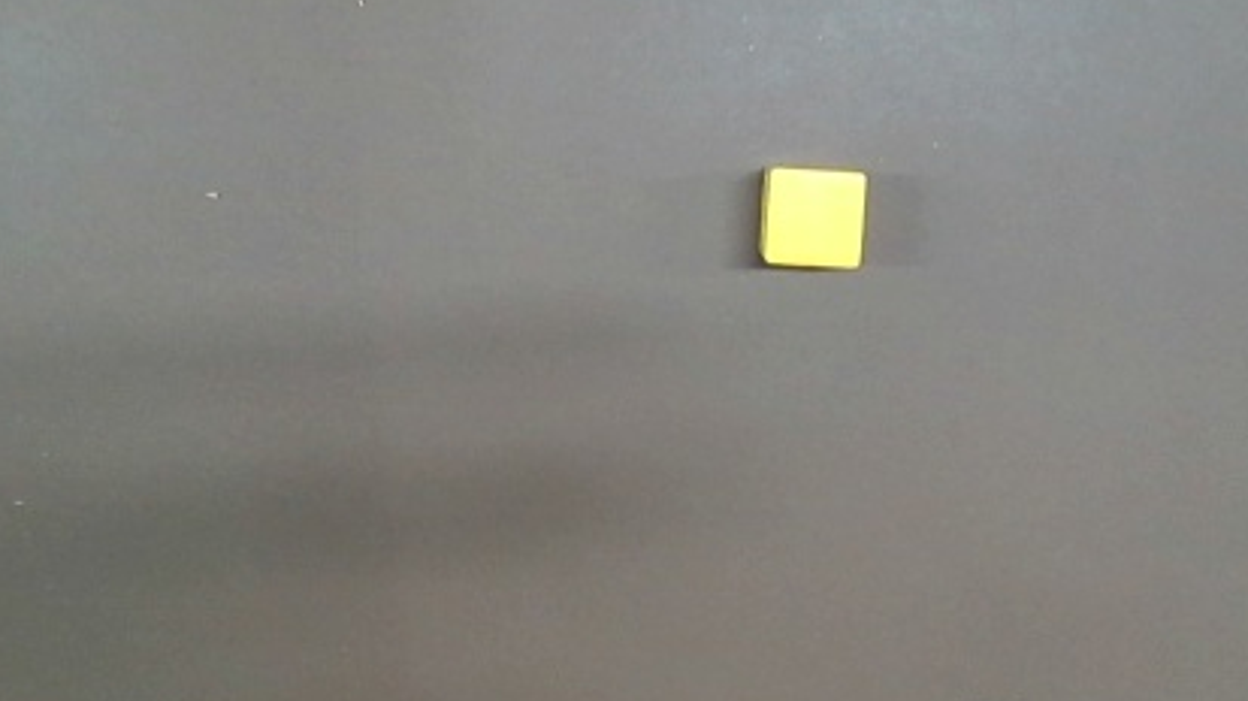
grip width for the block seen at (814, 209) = 5.3 centimetres
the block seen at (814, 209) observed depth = 61.9 centimetres
